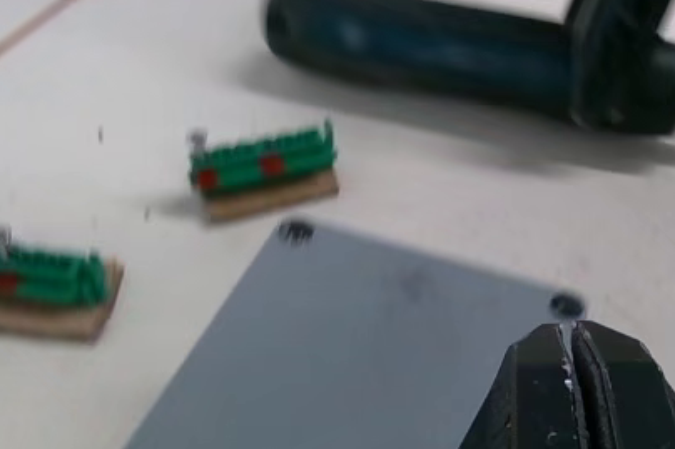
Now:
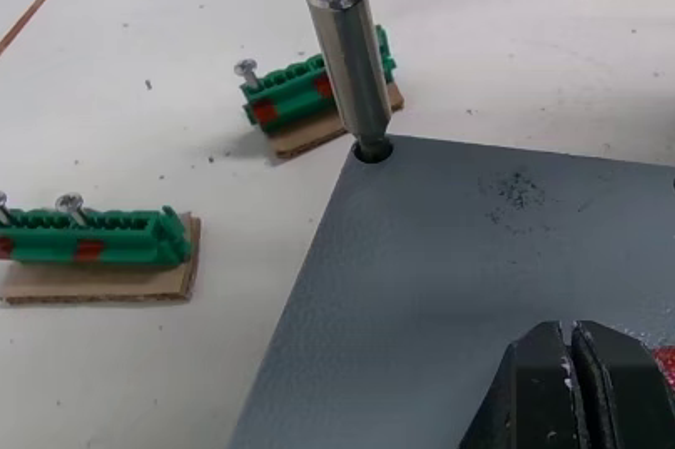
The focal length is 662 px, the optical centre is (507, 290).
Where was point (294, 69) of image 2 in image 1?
[243, 145]
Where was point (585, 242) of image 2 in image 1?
[456, 342]
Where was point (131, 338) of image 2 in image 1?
[29, 371]
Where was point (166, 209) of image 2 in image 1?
[92, 253]
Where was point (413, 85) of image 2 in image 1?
[351, 176]
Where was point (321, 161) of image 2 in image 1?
[249, 233]
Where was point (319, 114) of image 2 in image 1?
[258, 190]
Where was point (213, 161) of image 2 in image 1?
[148, 216]
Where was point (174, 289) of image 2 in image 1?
[83, 330]
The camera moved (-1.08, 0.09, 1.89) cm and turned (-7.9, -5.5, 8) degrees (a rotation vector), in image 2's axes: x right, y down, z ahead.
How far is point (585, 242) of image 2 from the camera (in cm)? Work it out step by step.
Same point in image 1: (456, 342)
Lens distortion: small
Without the rotation = (456, 342) rotated by (7.9, 5.5, -8) degrees = (521, 253)
Shift in x = 521 − 585 = -64 px
Pixels from centre = 521 − 507 = 14 px
Depth = (focal length × move right − pixels from centre × move ahead) ÷ shift = (662 × (-1.08) − 14 × 1.89) ÷ (-64) = (-714.96 − 26.46) ÷ (-64) = -741.42 ÷ (-64) = 11.6 cm
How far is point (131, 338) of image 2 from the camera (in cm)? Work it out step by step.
Same point in image 1: (29, 371)
Lens distortion: too large to triangulate
Depth ≈ 17.4 cm
